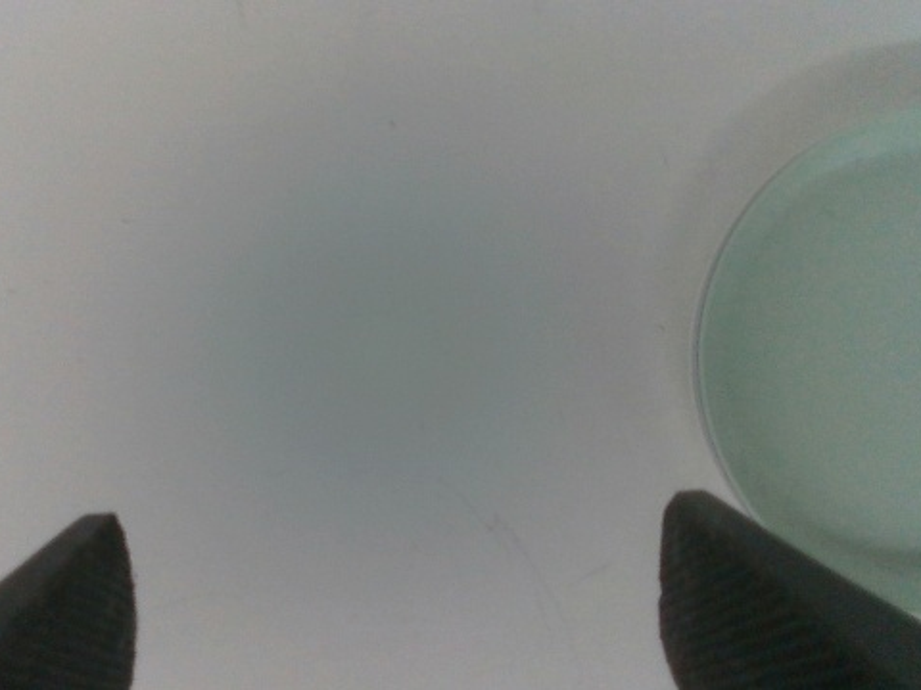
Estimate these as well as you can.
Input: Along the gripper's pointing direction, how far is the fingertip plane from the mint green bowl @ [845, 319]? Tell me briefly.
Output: 22 centimetres.
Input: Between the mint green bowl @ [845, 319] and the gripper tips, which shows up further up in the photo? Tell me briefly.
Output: The mint green bowl @ [845, 319] is further up in the photo.
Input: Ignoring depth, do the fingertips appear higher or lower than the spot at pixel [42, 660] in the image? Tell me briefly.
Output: The fingertips are higher in the image.
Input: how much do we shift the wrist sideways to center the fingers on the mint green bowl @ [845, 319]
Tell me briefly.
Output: From here, 18 centimetres right.
